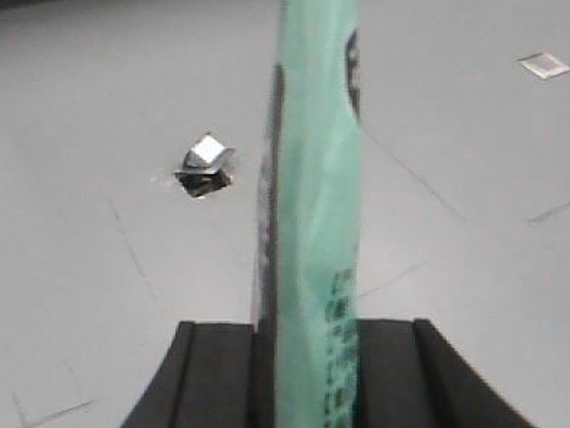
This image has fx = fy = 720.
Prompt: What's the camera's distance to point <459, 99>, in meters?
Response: about 1.917 meters

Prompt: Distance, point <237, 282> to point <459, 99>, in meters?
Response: about 0.879 meters

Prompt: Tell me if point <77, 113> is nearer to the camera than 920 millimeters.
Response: no

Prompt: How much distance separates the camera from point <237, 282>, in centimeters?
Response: about 141.1 centimeters

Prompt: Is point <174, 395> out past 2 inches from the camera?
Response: yes

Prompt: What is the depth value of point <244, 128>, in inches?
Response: about 69.6 inches

